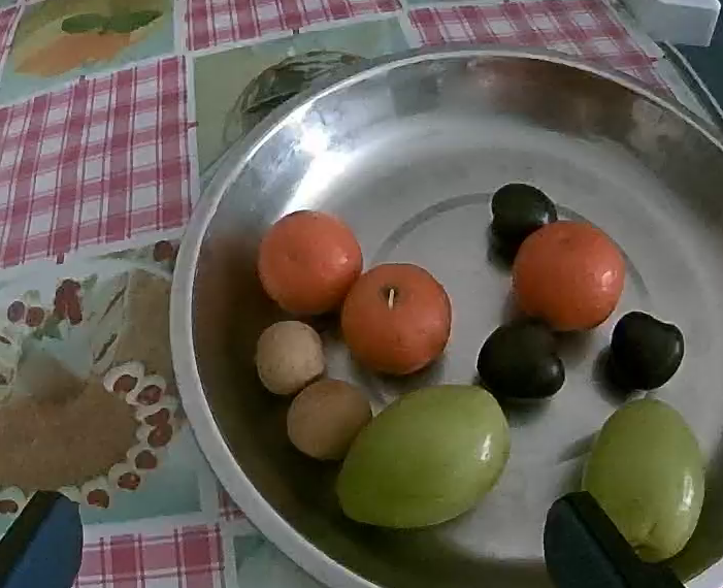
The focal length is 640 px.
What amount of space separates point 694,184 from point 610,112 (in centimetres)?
4.7

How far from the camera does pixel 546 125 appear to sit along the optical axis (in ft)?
0.855

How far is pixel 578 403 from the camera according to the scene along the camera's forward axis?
205mm

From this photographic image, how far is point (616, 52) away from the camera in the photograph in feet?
0.988

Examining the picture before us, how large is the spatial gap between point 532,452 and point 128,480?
135mm

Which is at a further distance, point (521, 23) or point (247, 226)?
point (521, 23)

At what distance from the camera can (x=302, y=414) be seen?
0.619 ft

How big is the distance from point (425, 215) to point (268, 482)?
0.125 metres

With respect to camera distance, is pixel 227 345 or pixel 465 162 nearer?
pixel 227 345

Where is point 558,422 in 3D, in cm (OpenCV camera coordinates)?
(6.6, 4.2, 20.2)

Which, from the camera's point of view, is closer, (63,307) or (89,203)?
(63,307)

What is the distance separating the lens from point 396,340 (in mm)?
193

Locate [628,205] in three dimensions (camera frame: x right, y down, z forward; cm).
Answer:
(11.1, -3.7, 24.5)

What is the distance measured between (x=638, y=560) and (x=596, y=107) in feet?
0.699

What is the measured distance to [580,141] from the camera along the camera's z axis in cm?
25.7

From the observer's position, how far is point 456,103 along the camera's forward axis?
26.2cm

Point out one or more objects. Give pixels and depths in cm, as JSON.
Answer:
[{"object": "red-checked cloth", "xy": [65, 154], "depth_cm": 28.1}, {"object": "shallow steel dish", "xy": [622, 112], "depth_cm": 24.6}]

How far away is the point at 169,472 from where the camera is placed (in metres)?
0.199
